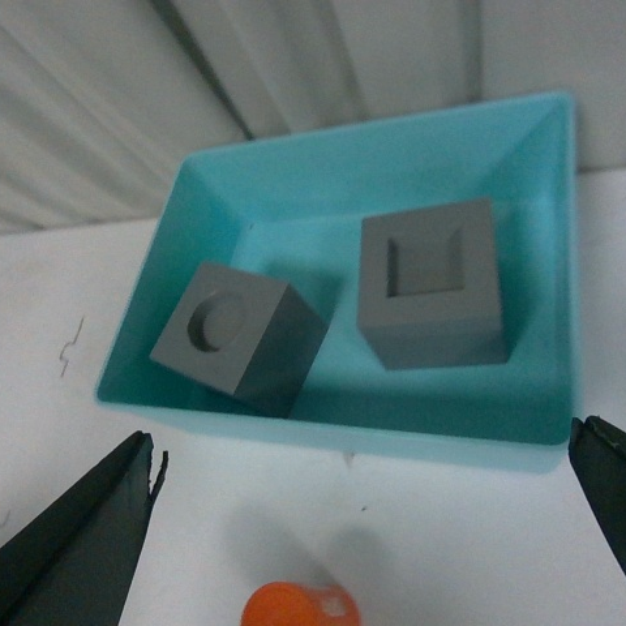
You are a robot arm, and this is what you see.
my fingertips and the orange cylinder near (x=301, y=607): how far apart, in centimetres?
22.3 centimetres
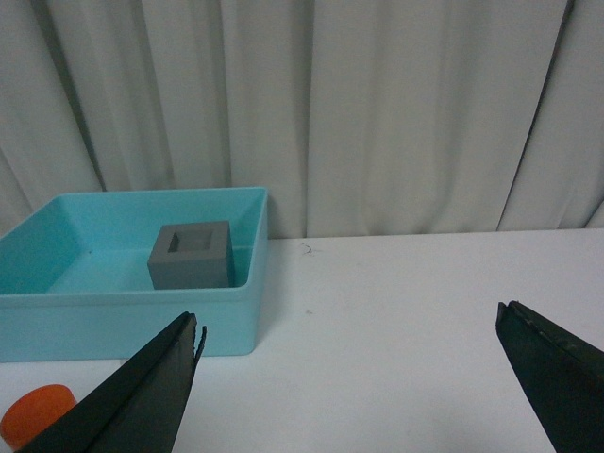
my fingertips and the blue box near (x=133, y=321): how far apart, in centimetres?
33.7 centimetres
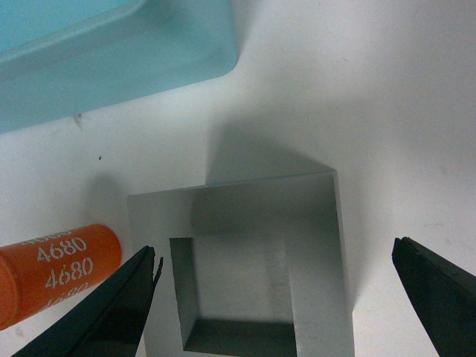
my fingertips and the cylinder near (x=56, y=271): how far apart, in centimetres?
14.9 centimetres
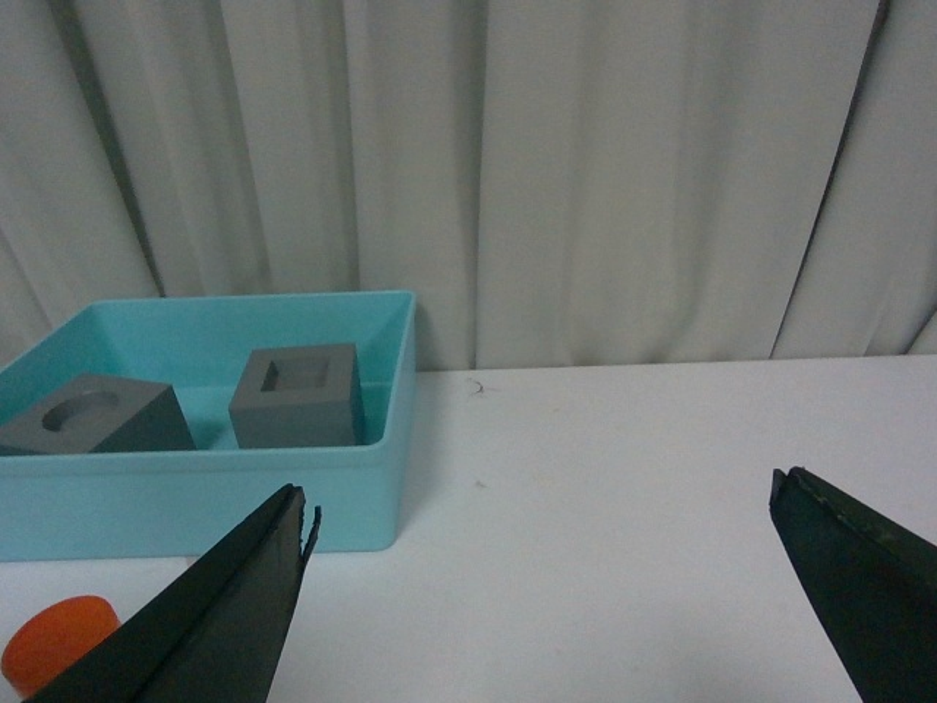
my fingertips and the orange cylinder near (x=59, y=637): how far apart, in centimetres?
29.9 centimetres
